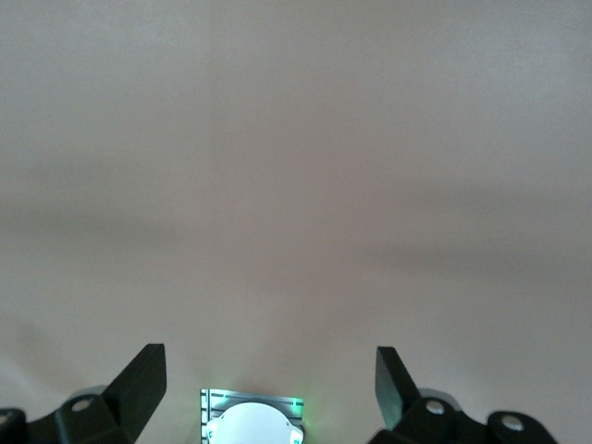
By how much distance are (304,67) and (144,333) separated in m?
0.518

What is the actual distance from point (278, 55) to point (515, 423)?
47.1 centimetres

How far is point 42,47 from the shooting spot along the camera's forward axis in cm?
47.7

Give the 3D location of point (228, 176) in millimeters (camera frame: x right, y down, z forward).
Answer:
(-102, -70, 528)

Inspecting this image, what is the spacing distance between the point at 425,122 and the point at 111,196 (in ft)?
1.557

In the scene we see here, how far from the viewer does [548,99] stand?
0.472m

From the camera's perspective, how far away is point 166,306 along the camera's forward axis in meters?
0.613

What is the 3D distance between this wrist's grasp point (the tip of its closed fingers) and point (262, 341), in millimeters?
492

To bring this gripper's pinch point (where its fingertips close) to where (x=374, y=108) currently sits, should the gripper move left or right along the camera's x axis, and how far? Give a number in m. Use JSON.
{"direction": "right", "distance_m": 0.114}

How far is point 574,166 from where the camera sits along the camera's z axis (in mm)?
500

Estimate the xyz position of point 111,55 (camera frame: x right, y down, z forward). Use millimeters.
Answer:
(-251, -225, 477)

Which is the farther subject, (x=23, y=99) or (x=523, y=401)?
(x=523, y=401)

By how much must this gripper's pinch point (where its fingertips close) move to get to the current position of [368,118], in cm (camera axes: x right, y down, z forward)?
(10.7, -20.3, 32.7)

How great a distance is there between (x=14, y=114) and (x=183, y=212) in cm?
27.4

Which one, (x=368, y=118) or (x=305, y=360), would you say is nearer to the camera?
(x=368, y=118)

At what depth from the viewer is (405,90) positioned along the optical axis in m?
0.476

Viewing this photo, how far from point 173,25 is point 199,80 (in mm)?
73

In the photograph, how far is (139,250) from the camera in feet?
1.896

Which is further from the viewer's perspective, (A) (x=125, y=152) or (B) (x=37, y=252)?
(B) (x=37, y=252)

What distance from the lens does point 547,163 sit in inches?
19.71

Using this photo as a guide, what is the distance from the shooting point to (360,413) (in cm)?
67.8

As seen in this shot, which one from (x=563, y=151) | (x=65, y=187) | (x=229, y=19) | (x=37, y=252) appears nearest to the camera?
(x=229, y=19)

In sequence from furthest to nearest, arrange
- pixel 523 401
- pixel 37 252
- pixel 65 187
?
pixel 523 401 > pixel 37 252 > pixel 65 187

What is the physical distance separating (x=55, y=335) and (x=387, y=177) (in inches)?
25.41

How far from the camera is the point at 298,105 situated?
1.604ft

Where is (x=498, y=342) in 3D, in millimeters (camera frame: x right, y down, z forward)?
(343, 205, 609)

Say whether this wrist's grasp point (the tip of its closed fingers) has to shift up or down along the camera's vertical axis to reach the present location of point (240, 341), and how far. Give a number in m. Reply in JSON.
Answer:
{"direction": "down", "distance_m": 0.150}
